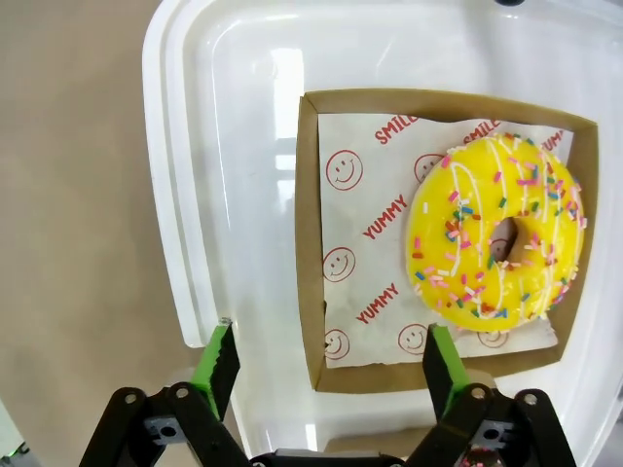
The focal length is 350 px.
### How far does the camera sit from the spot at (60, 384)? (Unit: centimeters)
about 20.8 cm

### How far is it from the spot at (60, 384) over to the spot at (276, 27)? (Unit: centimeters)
about 28.4 cm

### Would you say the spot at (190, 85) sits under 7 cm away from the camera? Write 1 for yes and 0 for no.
0

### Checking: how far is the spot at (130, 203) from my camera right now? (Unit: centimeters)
about 17.2 cm

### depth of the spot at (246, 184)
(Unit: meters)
about 0.163 m

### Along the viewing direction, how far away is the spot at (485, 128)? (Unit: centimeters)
about 14.4 cm

